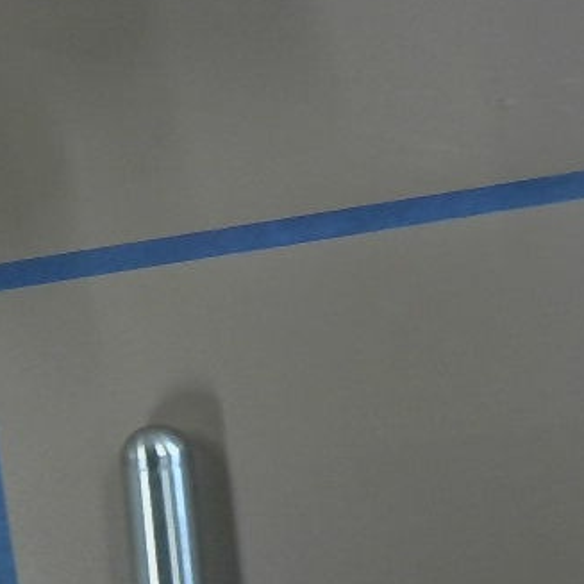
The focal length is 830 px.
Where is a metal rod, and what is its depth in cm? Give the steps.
Pixel: (163, 531)
Opposite edges: (135, 561), (197, 555)
Apparent size = √((197 - 135)² + (561 - 555)²) = 62 px
Real size ≈ 2.2 cm
Depth = focal length · real size / apparent size = 830 · 2.2 / 62 = 29.5 cm
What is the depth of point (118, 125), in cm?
30.0
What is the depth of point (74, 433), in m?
0.300
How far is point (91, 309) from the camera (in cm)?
30.0
